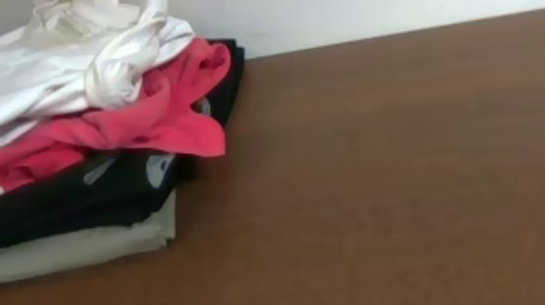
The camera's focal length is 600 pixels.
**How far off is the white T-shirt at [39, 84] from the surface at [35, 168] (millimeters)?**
54 millimeters

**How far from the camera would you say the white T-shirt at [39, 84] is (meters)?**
0.382 meters

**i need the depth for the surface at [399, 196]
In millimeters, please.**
391 millimeters

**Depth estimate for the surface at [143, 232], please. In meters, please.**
0.383 meters

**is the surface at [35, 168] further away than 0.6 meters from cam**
no

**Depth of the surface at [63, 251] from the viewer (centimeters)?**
38.4 centimeters

